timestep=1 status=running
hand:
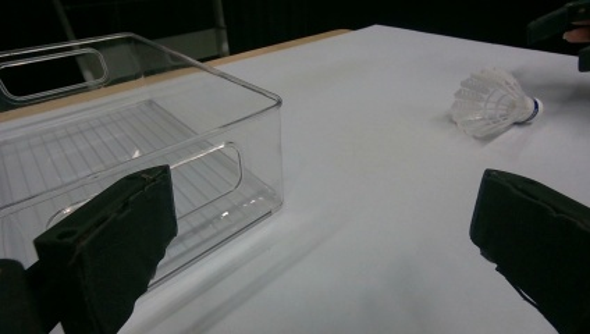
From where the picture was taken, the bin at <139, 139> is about 28.9 cm away.
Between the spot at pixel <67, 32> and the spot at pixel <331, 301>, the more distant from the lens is the spot at pixel <67, 32>.
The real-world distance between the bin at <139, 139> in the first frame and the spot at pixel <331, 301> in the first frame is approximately 23.5 cm.
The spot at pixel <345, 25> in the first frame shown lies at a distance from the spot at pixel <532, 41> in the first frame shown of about 106.0 cm.
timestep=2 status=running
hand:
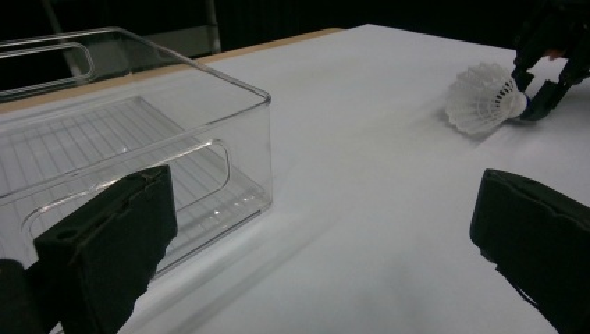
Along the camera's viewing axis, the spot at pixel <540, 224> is 6.7 cm out.
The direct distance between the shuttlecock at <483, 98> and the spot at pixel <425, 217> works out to 16.6 cm.
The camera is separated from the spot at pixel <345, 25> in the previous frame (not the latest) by 130.7 cm.
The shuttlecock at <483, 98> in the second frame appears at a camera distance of 29.1 cm.
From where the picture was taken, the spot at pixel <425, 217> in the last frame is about 20.1 cm away.
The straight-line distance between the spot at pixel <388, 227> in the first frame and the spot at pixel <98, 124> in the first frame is 30.4 cm.
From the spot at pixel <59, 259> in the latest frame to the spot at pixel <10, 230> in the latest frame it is 8.2 cm.
